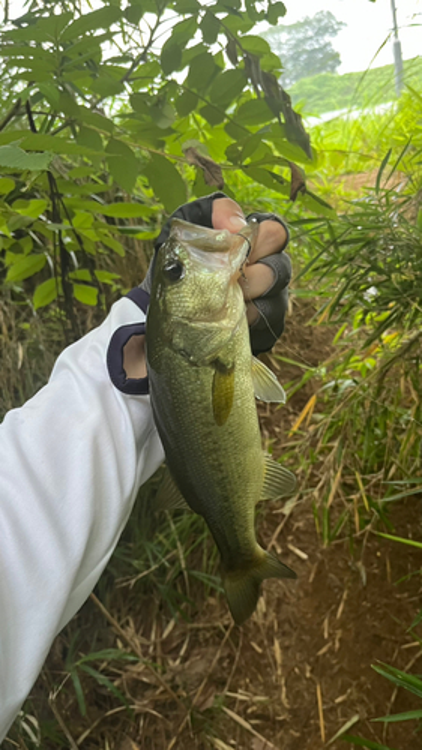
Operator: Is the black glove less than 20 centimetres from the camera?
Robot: no
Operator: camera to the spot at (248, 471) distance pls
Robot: 38.7 centimetres
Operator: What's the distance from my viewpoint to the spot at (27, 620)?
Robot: 35.9 centimetres
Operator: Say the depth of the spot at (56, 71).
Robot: 39.3 centimetres
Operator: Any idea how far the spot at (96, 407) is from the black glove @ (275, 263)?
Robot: 13.4 centimetres
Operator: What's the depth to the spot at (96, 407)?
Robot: 42.3 centimetres
